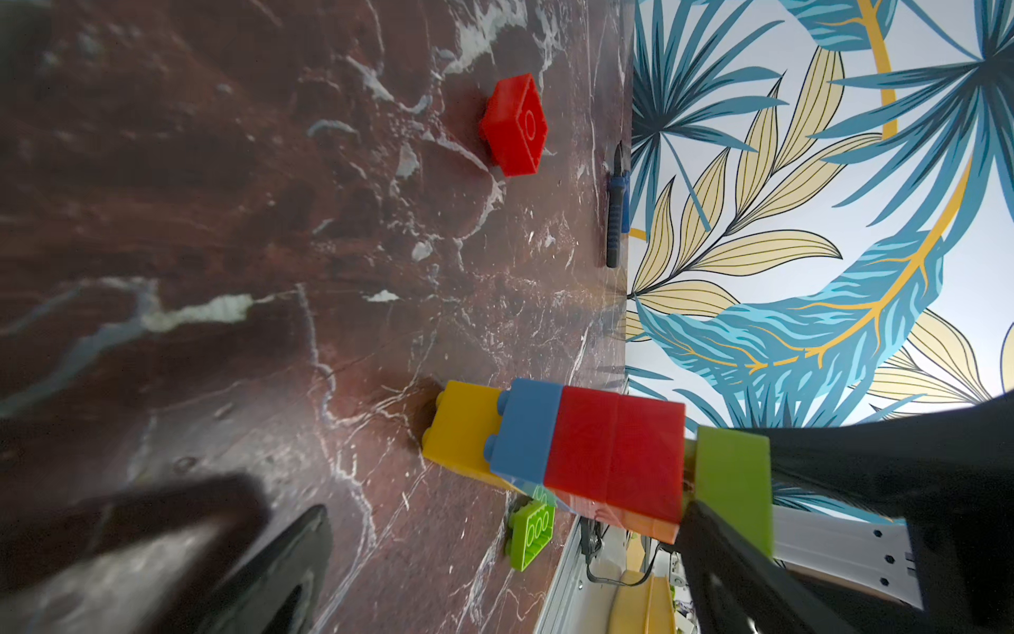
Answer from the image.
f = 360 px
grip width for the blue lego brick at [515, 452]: 18 mm
